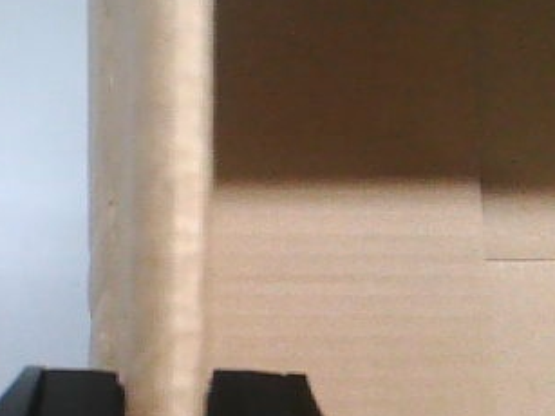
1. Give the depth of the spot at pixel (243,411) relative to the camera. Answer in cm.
Around 10.1 centimeters
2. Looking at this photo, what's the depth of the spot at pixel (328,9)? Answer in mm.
Around 334 millimeters
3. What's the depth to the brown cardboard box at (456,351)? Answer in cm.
Around 33.3 centimeters
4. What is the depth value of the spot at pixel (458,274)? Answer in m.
Around 0.341 meters
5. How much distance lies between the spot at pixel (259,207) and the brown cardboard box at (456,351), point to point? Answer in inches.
Around 3.5 inches
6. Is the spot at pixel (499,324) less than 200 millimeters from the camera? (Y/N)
N
